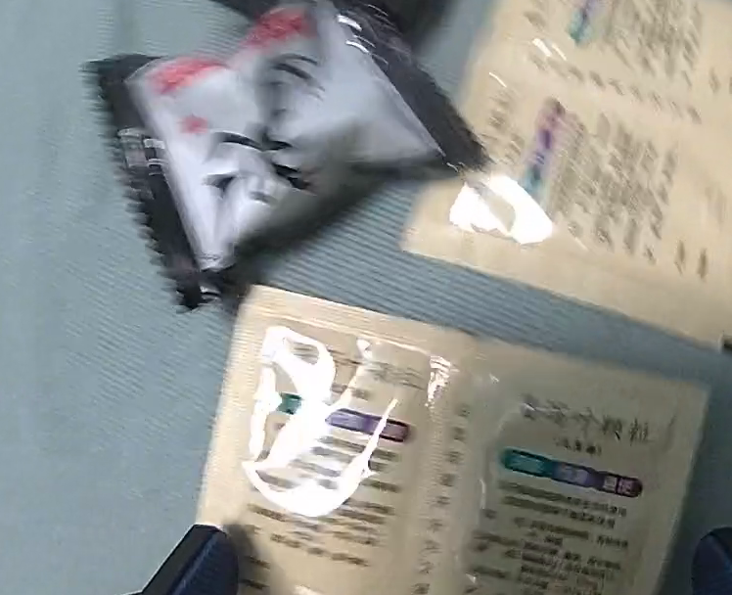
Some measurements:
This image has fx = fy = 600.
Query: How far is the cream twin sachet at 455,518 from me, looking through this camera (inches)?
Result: about 4.3 in
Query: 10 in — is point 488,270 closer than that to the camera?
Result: yes
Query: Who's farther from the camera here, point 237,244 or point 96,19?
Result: point 96,19
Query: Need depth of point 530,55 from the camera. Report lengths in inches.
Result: about 5.0 in
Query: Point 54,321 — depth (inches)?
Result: about 5.2 in
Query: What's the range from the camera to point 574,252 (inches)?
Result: about 4.6 in
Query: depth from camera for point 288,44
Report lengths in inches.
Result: about 4.2 in
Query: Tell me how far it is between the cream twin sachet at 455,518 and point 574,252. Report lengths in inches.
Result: about 2.3 in
